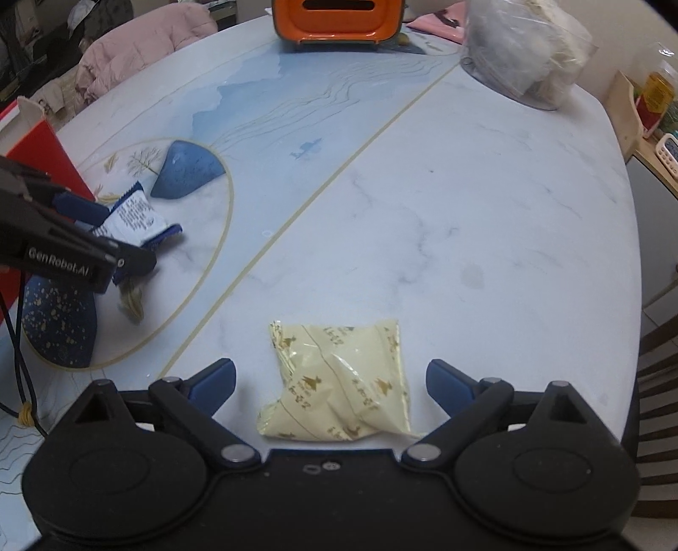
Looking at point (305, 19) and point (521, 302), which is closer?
point (521, 302)

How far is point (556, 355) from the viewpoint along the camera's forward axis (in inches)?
6.94

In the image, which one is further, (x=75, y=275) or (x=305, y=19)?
(x=305, y=19)

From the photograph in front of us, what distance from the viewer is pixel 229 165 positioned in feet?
0.822

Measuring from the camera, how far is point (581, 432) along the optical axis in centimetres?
5.1

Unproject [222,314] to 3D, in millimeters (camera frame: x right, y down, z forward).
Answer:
(-69, 16, 189)

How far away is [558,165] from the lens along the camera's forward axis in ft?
0.893

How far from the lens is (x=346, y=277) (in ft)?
0.661

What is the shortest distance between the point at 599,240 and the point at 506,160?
12.7cm

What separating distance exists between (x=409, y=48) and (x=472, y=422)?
557 millimetres

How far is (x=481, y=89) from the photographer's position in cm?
34.2

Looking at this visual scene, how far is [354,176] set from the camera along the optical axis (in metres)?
0.244

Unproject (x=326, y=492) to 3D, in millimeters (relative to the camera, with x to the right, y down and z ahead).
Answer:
(-1, 36, 47)

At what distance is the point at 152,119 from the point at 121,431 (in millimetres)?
382

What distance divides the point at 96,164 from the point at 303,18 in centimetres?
33.6

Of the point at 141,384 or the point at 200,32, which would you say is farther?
the point at 200,32

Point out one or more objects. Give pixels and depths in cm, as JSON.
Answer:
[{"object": "yellow packet", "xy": [339, 381], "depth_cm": 13.7}]

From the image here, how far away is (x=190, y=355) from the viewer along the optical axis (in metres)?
0.176
